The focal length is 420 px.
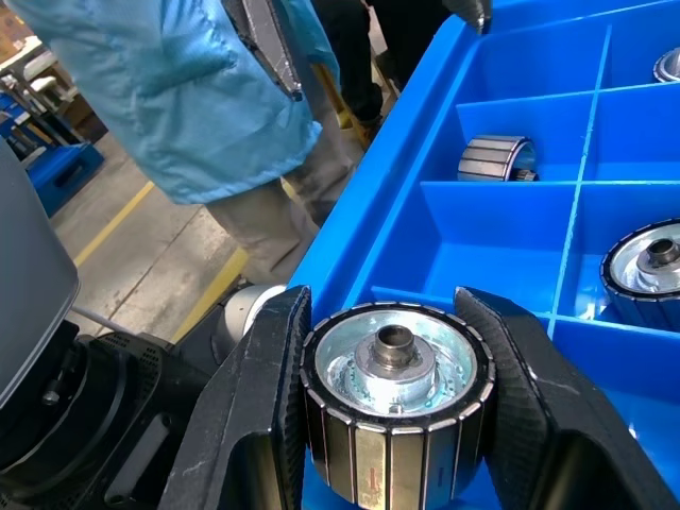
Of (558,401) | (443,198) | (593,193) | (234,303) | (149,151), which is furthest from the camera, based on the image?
(149,151)

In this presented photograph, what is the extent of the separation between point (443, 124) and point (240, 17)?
0.100 metres

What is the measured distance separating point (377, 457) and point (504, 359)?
28 millimetres

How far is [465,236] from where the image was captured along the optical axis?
175 millimetres

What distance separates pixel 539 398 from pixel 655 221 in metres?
0.109

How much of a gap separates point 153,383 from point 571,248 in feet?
0.750

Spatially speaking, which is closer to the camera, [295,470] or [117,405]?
[295,470]

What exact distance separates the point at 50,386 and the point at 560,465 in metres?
0.230

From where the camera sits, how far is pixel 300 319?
8.7 cm

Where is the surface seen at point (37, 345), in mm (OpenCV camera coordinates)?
(-143, 44, 200)

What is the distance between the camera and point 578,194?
0.137 metres

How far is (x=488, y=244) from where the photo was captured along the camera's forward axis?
173 mm

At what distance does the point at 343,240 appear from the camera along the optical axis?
5.64 inches

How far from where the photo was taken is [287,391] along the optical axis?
6.7 centimetres

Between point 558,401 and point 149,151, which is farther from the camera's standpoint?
point 149,151

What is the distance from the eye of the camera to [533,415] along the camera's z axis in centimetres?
6.3

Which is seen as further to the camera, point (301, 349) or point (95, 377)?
point (95, 377)

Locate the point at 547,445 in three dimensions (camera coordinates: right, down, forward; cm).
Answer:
(3.1, 2.8, 6.0)

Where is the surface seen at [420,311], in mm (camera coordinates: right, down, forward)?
(18, 12, 87)

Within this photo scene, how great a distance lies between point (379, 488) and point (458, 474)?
0.045 feet

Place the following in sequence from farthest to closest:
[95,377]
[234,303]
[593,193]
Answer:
[234,303], [95,377], [593,193]

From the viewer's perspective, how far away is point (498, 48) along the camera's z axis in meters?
0.205

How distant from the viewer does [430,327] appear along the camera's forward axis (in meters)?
0.084
